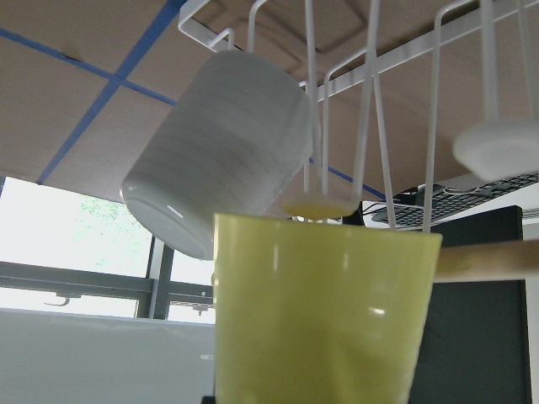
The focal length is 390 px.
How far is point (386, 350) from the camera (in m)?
0.100
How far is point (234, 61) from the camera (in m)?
0.181
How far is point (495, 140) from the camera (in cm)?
8.3
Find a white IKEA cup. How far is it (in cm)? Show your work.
Pixel: (232, 142)
Opposite edges: (163, 240), (284, 71)
Apparent span = sqrt((284 - 163)**2 + (240 - 71)**2) = 208 px
Physical span ~ 9.7 cm
Distance from the camera = focal length * physical span / apparent span = 390 * 9.7 / 208 = 18.2 cm
